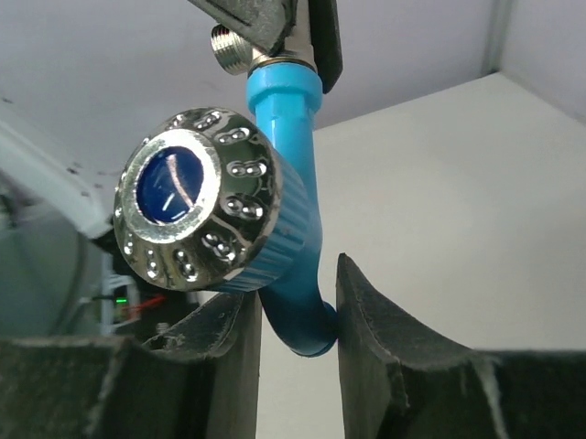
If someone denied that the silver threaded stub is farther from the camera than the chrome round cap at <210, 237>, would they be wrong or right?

Wrong

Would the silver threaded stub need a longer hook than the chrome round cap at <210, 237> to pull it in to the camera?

Yes

